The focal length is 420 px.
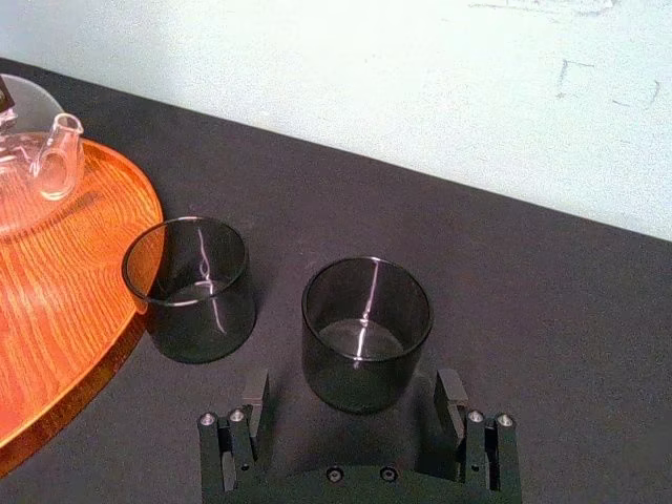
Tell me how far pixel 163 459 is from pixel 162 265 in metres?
0.11

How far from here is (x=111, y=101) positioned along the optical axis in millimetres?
460

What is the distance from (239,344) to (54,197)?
177 millimetres

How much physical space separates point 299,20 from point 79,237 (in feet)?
0.82

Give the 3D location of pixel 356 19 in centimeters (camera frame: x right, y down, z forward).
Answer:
(1.4, -19.4, 33.3)

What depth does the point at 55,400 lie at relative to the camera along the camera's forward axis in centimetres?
20.1

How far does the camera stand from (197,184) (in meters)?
0.36

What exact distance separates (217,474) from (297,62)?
0.35 metres

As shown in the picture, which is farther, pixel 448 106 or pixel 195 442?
pixel 448 106

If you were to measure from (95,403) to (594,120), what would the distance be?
0.39 m

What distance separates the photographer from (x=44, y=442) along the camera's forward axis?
0.20 m

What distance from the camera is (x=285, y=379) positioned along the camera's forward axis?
9.27 inches

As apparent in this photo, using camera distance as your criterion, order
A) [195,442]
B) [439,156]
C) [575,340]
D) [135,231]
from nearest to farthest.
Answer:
[195,442] < [575,340] < [135,231] < [439,156]

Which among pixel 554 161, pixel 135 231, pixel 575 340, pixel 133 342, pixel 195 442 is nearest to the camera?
pixel 195 442

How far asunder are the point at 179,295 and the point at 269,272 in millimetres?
61

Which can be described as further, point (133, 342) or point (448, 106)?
point (448, 106)

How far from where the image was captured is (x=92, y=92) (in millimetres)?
472

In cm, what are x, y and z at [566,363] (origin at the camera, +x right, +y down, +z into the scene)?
(14.1, 6.5, 25.3)

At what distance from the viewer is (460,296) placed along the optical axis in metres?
0.28

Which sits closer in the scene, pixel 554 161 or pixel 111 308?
pixel 111 308

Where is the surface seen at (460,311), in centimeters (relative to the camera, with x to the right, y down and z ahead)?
(8.2, 3.5, 27.7)

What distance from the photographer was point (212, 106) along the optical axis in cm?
44.9

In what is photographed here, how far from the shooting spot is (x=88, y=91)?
18.65 inches
